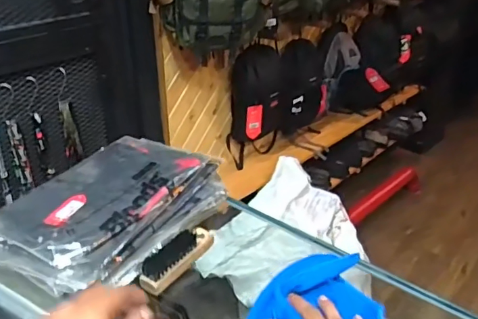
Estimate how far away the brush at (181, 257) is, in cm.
63.5
